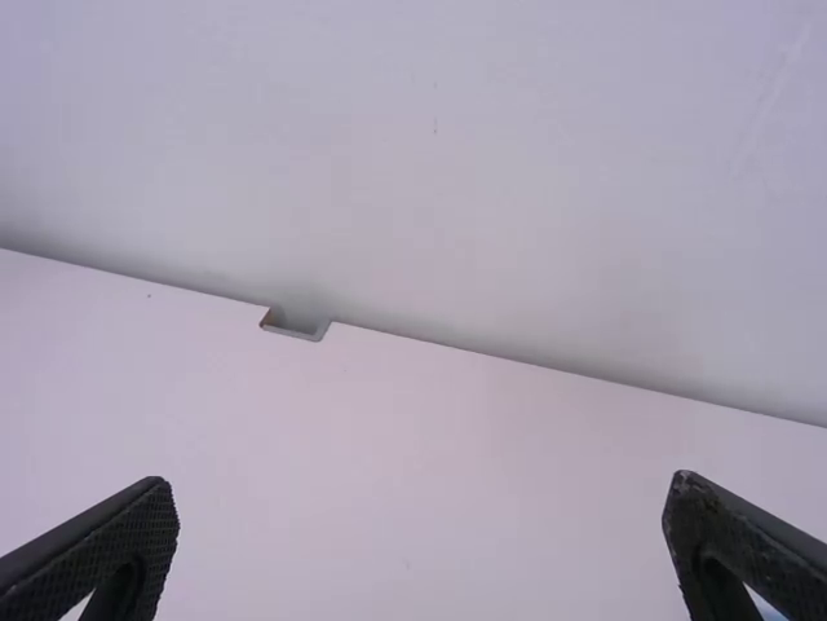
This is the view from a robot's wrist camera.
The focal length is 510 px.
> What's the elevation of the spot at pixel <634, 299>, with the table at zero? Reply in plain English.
Its height is 7.9 cm.
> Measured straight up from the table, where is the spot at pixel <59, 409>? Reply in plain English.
It's 0.0 cm up.
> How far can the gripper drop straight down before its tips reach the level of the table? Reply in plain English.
The drop is 25.5 cm.
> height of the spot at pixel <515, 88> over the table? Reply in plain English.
It's 23.1 cm up.
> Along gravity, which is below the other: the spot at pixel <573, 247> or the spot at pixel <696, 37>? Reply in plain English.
The spot at pixel <573, 247> is lower.
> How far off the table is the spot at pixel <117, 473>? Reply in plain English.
Its height is 0.0 cm.
